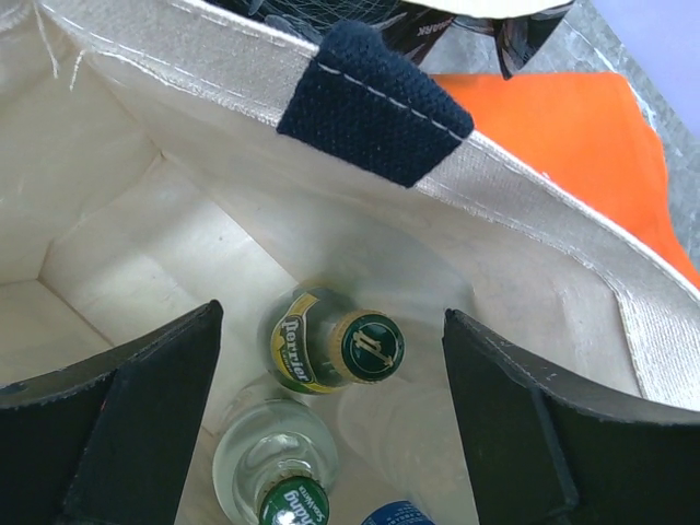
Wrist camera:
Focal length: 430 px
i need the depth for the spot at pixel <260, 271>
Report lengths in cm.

33.4

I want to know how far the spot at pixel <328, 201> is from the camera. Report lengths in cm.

22.1

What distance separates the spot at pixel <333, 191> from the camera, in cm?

20.6

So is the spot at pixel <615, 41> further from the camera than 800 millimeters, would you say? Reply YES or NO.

NO.

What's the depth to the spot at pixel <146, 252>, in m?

0.310

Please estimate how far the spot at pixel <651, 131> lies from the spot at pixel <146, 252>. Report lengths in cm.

48.5

